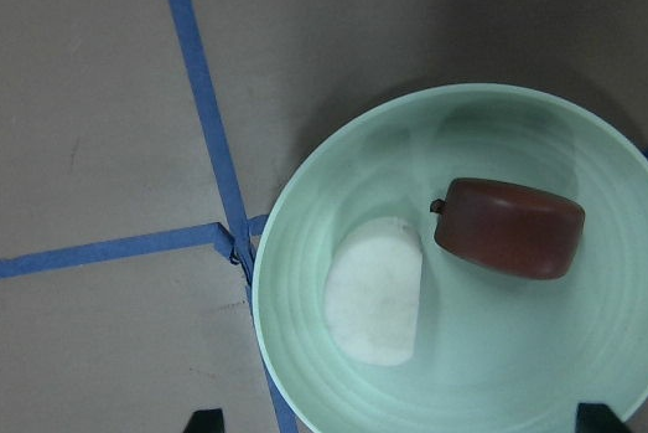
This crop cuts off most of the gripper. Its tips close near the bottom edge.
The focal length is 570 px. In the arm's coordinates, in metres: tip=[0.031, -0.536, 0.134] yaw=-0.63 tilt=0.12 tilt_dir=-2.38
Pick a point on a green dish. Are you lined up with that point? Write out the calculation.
Green dish: pixel (512, 350)
Where the gripper would land: (386, 301)
Offset right in the image ≈ 0.067 m
Offset up in the image ≈ -0.044 m
Image right, in the arm's axes = (cos(yaw), sin(yaw)) = (cos(-0.63), sin(-0.63)) = (0.808, -0.589)
Image up, in the arm's axes = (-sin(yaw), cos(yaw)) = (0.589, 0.808)
Move = offset right × image right + offset up × image up = 0.067 × (0.808, -0.589) + (-0.044) × (0.589, 0.808) = (0.028, -0.075) m
Goal = tip + move = (0.031, -0.536) + (0.028, -0.075) = (0.059, -0.611) m
Distance to move = √(0.028² + (-0.075)²) = 0.080 m
Lined up (within 0.02 m)? 0.080 ≥ 0.02, so no
